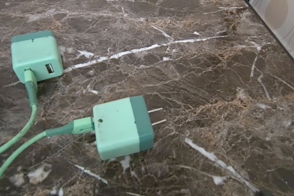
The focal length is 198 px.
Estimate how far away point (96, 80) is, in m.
0.215
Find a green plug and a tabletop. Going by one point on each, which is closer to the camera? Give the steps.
Green plug: at (121, 129), depth: about 15.6 cm
Tabletop: at (212, 61), depth: about 25.3 cm
Compare the depths: 15.6 < 25.3
Answer: green plug
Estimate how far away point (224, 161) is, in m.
0.177
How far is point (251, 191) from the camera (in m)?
0.165
